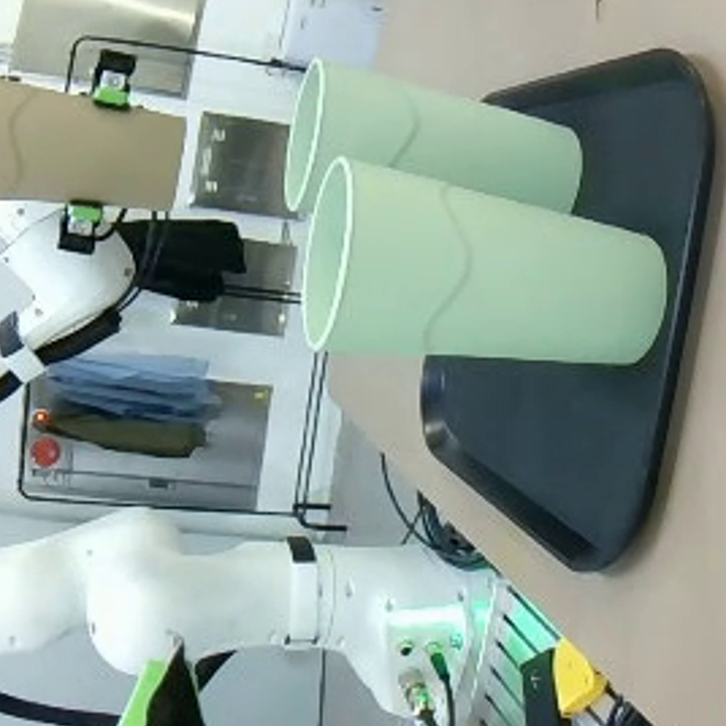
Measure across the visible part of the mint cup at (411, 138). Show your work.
Real size: about 16.7 cm
Endpoints: (288, 138), (575, 138)
Apparent size = 575 - 288 = 287 px
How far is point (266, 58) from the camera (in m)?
4.083
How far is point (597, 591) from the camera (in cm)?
48.9
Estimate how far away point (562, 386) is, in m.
0.545
